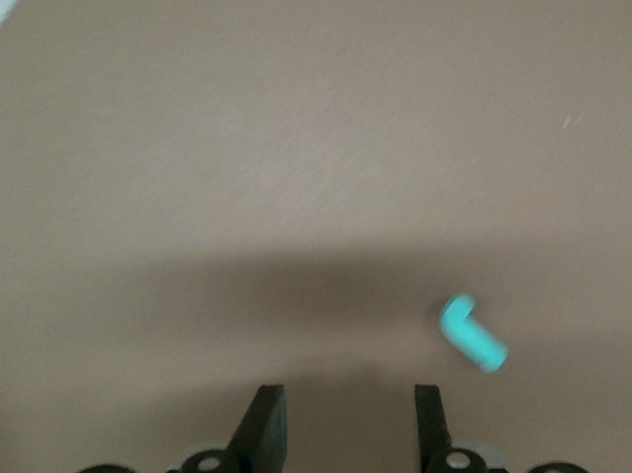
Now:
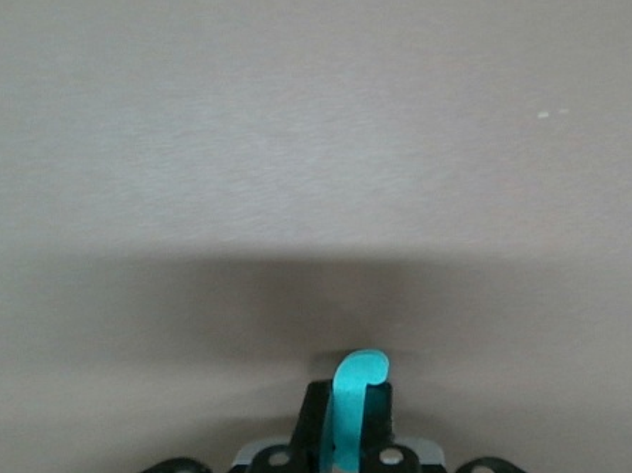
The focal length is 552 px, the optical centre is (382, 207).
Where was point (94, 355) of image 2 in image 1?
[282, 328]
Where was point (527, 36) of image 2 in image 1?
[550, 62]
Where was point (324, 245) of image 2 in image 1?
[427, 231]
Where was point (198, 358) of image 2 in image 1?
[352, 321]
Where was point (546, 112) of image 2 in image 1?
[570, 116]
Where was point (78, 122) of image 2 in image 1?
[248, 169]
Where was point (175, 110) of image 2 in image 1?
[312, 151]
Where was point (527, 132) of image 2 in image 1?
[559, 132]
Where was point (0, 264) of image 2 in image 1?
[211, 274]
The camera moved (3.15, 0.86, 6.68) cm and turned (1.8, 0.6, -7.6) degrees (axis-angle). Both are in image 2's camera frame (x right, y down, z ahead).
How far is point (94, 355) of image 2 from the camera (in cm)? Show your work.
In image 1: (282, 328)
Lens distortion: small
Corrected for the turn = (282, 328) rotated by (-1.8, -0.6, 7.6) degrees = (259, 332)
Disparity in x = 259 - 94 = 165 px
Pixels from centre = 259 - 382 = -123 px
Depth = (focal length * move right - pixels from centre * move ahead) / disparity = (552 * 3.15 - (-123) * 6.68) / 165 = (1738.8 - (-821.64)) / 165 = 2560.44 / 165 = 15.5 cm
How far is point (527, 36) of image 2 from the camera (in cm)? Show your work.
In image 1: (550, 62)
Lens distortion: small
Corrected for the turn = (550, 62) rotated by (-1.8, -0.6, 7.6) degrees = (559, 104)
Disparity in y = 104 - 36 = 68 px
Pixels from centre = 104 - 207 = -103 px
Depth = (focal length * move down - pixels from centre * move ahead) / disparity = (552 * 0.86 - (-103) * 6.68) / 68 = (474.72 - (-688.04)) / 68 = 1162.76 / 68 = 17.1 cm
